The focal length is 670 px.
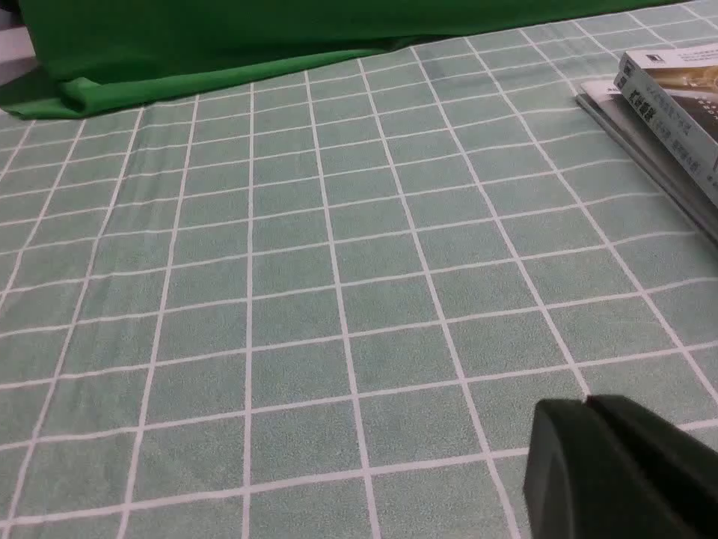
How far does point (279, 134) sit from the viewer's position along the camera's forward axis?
1.661 feet

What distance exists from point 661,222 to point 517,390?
138mm

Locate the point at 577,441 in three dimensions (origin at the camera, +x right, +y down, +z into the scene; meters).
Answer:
(0.030, 0.024, 0.094)

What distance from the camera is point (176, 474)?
27.6 cm

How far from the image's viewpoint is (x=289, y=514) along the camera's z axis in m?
0.256

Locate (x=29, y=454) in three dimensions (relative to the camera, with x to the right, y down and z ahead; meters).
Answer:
(-0.146, 0.082, 0.293)

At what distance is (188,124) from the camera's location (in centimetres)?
54.4

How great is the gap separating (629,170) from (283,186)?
0.211 m

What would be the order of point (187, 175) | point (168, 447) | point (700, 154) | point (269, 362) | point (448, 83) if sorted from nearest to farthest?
1. point (168, 447)
2. point (269, 362)
3. point (700, 154)
4. point (187, 175)
5. point (448, 83)

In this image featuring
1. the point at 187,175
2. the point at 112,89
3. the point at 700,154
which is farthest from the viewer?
the point at 112,89

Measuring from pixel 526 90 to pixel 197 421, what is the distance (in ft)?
1.116

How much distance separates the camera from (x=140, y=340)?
34.5 cm

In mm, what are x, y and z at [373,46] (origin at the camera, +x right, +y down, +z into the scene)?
(13, -196, 598)

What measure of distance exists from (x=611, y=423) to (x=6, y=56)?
806 mm

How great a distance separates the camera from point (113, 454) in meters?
0.288

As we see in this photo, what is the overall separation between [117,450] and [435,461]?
137 mm

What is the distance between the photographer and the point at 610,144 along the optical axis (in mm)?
426

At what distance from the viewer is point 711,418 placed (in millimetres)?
266

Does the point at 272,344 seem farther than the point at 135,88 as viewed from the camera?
No

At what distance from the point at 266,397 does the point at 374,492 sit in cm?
7.1

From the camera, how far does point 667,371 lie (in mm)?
286

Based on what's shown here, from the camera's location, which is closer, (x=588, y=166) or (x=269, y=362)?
(x=269, y=362)

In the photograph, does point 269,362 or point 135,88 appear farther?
point 135,88
